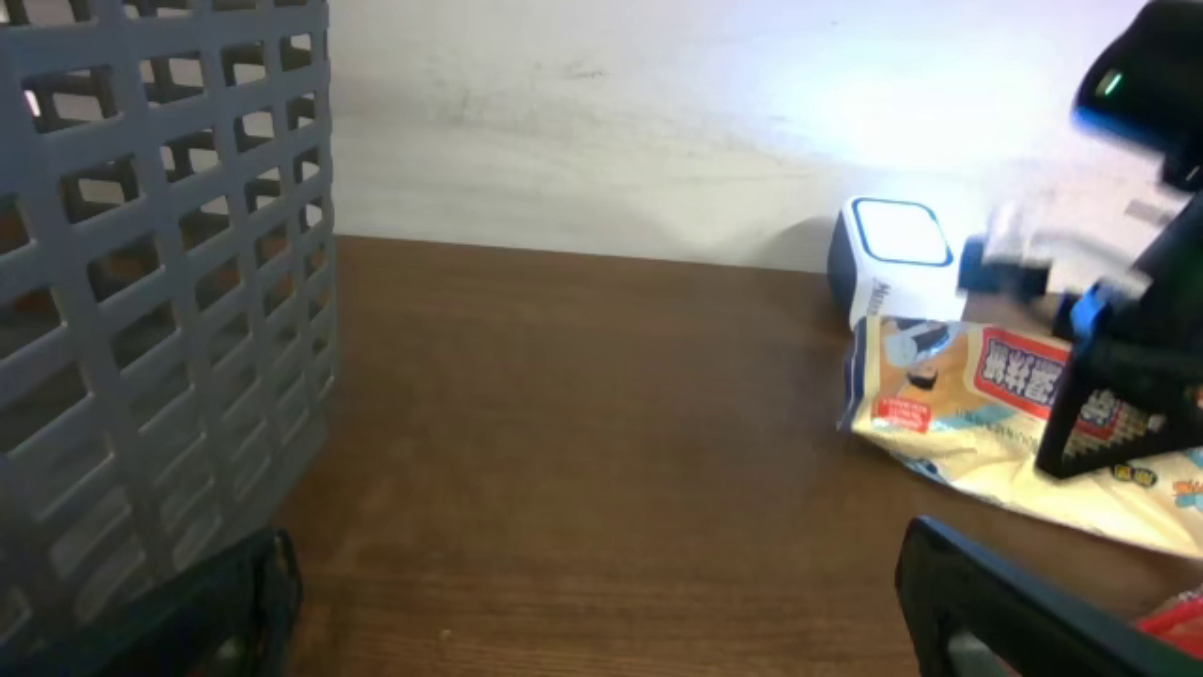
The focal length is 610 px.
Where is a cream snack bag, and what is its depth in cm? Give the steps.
Pixel: (950, 382)
Edge pixels: (1009, 509), (1057, 340)
Size in pixels = sqrt((1057 - 1009)^2 + (509 - 340)^2) = 176 px
True size: about 10.0 cm
Depth = focal length * true size / size in pixels = 610 * 10.0 / 176 = 34.7 cm
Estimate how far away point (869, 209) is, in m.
0.546
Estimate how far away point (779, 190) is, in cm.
59.8
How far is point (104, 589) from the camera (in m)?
0.189
